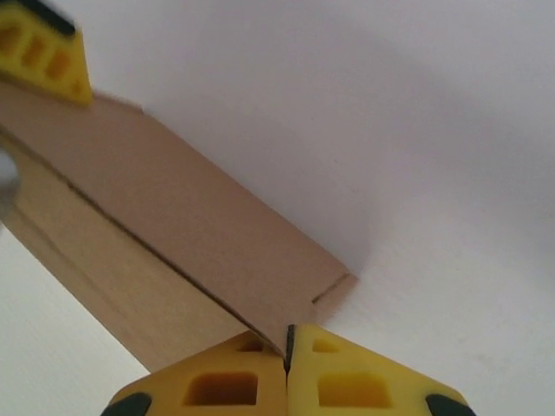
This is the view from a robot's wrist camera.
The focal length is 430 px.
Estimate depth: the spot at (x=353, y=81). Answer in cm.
22.1 cm.
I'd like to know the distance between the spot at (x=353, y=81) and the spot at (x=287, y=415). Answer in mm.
189 mm.
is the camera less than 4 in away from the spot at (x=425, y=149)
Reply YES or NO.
NO.
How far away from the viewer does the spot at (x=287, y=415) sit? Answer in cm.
6.2 cm.
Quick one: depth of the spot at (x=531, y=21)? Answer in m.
0.202 m.
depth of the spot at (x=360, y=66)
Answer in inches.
8.7 in.
